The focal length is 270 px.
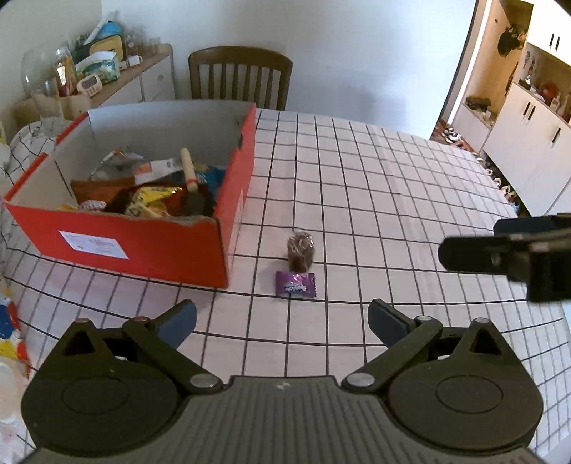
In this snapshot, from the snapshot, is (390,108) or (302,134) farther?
(390,108)

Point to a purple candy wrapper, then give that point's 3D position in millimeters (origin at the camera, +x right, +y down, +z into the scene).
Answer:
(295,285), at (13, 47, 262)

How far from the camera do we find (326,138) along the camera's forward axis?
461 millimetres

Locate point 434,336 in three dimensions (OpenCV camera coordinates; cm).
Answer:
(5.1, 3.3, 7.5)

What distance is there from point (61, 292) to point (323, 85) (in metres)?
1.14

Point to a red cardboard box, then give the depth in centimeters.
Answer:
[143,246], 20.5 centimeters

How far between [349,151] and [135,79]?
718 mm

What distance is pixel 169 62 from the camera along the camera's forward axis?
0.86m

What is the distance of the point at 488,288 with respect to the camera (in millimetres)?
285

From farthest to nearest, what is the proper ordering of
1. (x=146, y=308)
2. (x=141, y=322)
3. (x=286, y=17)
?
(x=286, y=17)
(x=146, y=308)
(x=141, y=322)

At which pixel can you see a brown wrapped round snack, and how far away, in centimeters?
(301, 250), 26.2 centimeters

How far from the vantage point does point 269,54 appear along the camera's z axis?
0.83 metres

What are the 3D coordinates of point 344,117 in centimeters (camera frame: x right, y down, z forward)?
(28.5, -55.3, 112.3)

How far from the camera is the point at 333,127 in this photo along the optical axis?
493mm

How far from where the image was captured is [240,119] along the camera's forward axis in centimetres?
31.9

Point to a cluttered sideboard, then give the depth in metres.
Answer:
[107, 79], 0.570 metres

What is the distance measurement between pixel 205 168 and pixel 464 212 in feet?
1.36

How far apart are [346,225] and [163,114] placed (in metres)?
0.29

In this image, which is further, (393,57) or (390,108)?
(390,108)

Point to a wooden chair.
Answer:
(240, 77)

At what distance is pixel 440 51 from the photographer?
797 mm

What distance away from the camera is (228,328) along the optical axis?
0.23m
